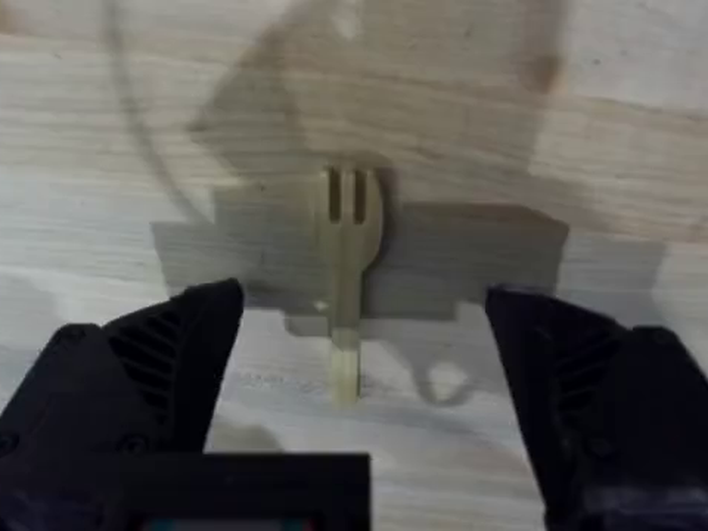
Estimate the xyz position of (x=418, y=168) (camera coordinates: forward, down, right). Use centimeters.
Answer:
(18.0, -3.2, 2.1)

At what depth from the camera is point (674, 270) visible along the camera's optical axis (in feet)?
0.634

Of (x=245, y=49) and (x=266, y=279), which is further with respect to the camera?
(x=266, y=279)

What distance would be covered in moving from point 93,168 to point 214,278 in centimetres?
5.8

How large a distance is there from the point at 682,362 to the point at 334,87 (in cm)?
12.4

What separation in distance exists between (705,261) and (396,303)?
0.368ft

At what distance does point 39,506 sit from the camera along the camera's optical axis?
0.124 m

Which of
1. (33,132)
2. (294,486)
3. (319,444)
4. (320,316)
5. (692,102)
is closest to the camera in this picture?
(294,486)

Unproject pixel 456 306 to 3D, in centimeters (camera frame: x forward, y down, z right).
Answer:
(21.1, 1.6, 4.0)

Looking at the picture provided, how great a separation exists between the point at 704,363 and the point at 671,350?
96mm

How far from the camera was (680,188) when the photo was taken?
0.176 metres

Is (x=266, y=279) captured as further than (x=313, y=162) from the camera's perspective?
Yes

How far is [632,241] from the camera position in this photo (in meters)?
0.188

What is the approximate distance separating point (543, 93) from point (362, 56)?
56 mm

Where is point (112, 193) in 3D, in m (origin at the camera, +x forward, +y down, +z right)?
(0.196, -0.026, -0.087)

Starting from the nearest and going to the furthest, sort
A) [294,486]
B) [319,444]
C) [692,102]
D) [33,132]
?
1. [294,486]
2. [692,102]
3. [33,132]
4. [319,444]

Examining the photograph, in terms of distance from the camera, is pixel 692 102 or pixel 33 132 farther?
pixel 33 132

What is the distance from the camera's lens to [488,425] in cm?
24.8

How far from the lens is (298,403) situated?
251 millimetres

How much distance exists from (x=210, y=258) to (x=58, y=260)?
62 millimetres

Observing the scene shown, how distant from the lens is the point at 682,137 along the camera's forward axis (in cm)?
16.6

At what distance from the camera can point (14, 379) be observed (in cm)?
25.8

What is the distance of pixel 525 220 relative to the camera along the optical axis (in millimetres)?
187
